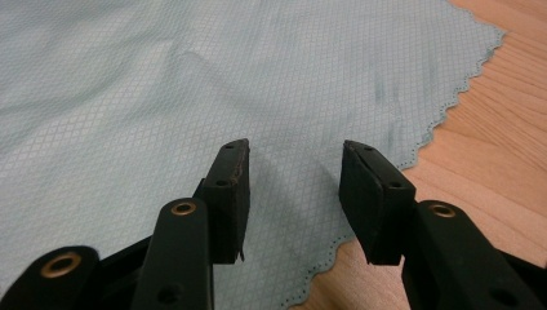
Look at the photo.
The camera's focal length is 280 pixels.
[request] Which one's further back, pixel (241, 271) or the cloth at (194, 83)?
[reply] The cloth at (194, 83).
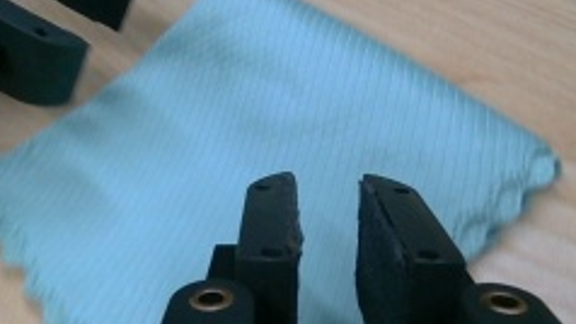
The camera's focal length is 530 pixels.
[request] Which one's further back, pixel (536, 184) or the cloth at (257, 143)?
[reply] The cloth at (257, 143).
